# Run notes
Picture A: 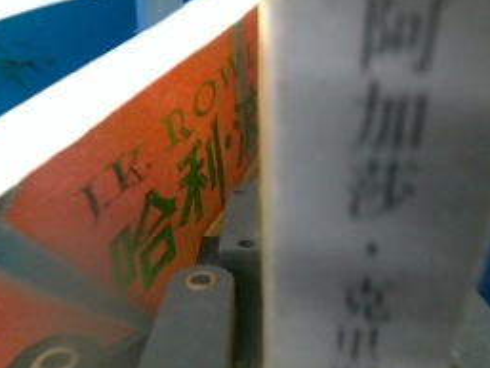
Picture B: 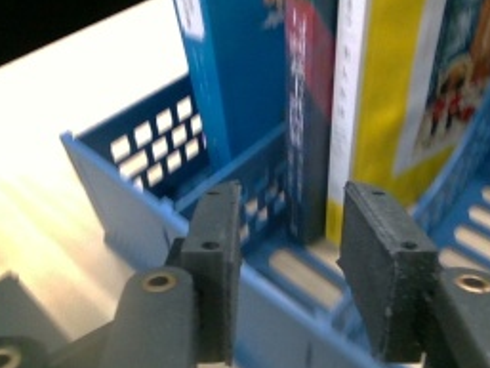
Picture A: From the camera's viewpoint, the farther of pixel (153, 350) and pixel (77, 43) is pixel (77, 43).
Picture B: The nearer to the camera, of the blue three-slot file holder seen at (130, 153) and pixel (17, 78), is the blue three-slot file holder seen at (130, 153).
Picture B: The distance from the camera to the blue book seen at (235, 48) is 229 millimetres.
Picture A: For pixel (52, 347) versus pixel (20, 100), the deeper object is pixel (20, 100).
